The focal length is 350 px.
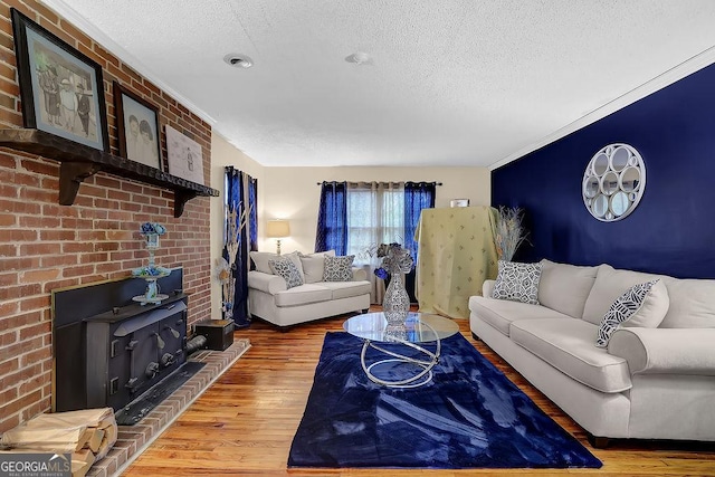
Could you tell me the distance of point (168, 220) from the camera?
2900mm

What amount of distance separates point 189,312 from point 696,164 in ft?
13.4

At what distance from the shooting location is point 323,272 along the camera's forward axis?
514 cm

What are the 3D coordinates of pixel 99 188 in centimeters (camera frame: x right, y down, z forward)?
(-156, -30, 214)

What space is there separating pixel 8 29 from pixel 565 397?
11.4ft

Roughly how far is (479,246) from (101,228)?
4.19 m

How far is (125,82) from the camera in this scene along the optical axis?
238 centimetres

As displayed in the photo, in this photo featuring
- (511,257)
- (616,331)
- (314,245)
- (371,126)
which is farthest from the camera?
(314,245)

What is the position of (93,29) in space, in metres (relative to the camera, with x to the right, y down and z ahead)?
(-1.50, -1.18, 2.00)

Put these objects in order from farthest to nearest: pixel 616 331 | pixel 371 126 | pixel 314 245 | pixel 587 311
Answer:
pixel 314 245, pixel 371 126, pixel 587 311, pixel 616 331

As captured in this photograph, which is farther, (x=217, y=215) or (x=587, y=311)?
(x=217, y=215)

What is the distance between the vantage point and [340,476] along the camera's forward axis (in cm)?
170

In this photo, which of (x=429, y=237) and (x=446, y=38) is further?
(x=429, y=237)

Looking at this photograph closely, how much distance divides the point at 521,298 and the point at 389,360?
153cm

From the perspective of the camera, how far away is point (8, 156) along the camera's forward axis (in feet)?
5.17

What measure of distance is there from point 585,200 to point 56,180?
13.6 ft

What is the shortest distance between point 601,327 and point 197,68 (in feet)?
10.5

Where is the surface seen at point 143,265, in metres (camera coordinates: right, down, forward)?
(-1.55, 0.19, 2.55)

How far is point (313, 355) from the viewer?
11.1 ft

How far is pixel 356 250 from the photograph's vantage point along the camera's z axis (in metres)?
5.86

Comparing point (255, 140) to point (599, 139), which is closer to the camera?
point (599, 139)

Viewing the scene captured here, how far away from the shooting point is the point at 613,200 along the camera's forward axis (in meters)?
3.10

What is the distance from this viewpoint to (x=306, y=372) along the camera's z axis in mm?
2973
